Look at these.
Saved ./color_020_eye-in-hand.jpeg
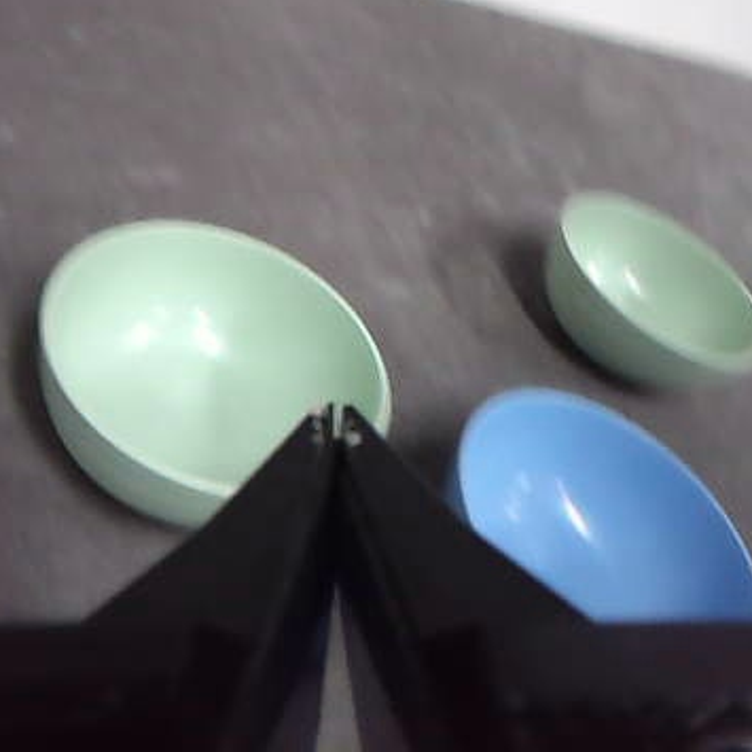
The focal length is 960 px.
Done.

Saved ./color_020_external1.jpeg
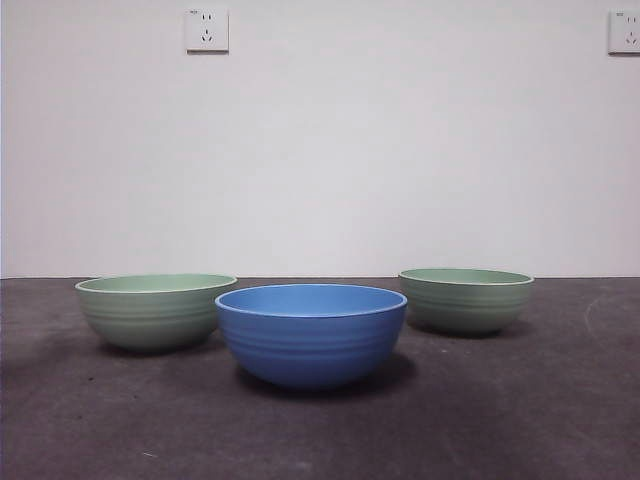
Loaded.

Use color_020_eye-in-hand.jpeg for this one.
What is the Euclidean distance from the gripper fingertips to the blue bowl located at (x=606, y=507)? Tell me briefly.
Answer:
13.5 inches, roughly.
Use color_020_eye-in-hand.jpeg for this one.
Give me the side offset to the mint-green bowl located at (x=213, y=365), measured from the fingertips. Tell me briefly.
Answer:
Approximately 2.1 inches left.
